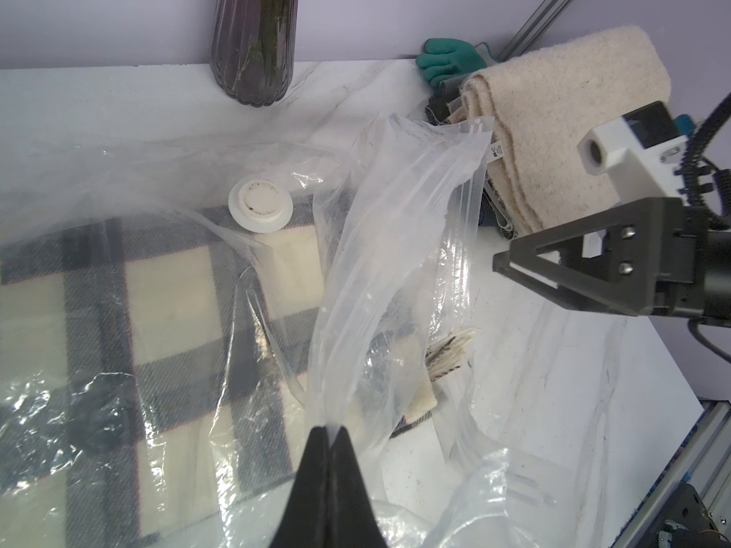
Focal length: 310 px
Check the photo: how much farther is the surface at <519, 87> than the surface at <32, 397>? Report lengths in centimeters. No need to be exact. 21 centimetres.
Check the photo: how much farther is the surface at <432, 469> than the surface at <123, 264>? Report lengths in centimeters. No need to be exact. 7 centimetres.
Check the photo: how much farther is the surface at <1, 396> than the surface at <311, 415>? Report lengths in centimeters. No need to be exact. 11 centimetres.
